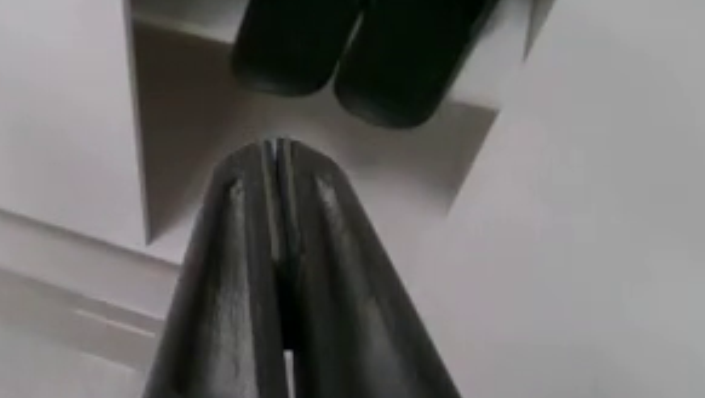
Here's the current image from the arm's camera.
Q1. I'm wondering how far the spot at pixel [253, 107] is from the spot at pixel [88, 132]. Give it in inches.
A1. ~10 in

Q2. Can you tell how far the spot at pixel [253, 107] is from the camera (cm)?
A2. ~86 cm

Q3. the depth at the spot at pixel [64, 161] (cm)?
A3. ~68 cm

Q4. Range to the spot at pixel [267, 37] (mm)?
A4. ~605 mm

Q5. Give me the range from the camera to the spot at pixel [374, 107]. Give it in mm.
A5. ~589 mm

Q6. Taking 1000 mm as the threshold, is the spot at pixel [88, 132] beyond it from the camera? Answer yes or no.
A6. No

